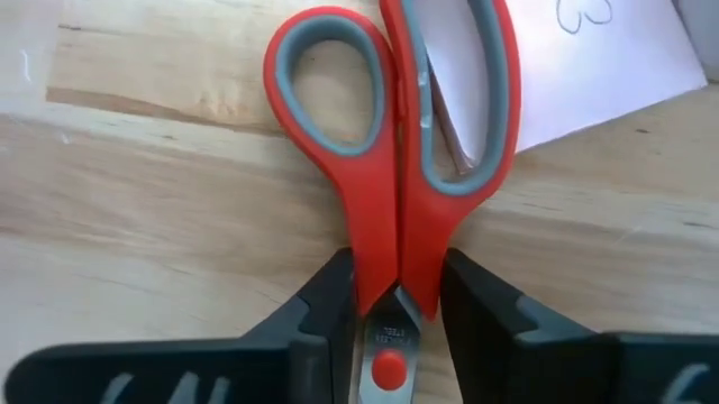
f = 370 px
Input: Tell me the distance from the camera to pixel (544, 132).
[1] 0.210 m
[2] 0.103 m
[3] 0.147 m
Output: 2
Input: Tell me the distance from the camera to pixel (384, 221).
[1] 0.155 m
[2] 0.096 m
Output: 2
Input: Tell me the distance from the camera to pixel (71, 287).
[1] 0.109 m
[2] 0.062 m
Output: 1
Input: Tell me the distance from the camera to pixel (443, 363).
[1] 0.415 m
[2] 0.211 m
[3] 0.819 m
[4] 0.107 m
Output: 4
Input: Tell me the distance from the camera to pixel (42, 34).
[1] 0.112 m
[2] 0.198 m
Output: 1
Input: Tell me the distance from the camera to pixel (388, 204).
[1] 0.096 m
[2] 0.044 m
Output: 1
Input: Can you tell how far pixel (63, 100) is from the camera?
[1] 0.111 m
[2] 0.069 m
Output: 1
Input: How far is it from pixel (443, 363) over to pixel (384, 221)?
[1] 0.047 m
[2] 0.082 m
[3] 0.141 m
[4] 0.027 m
Output: 1
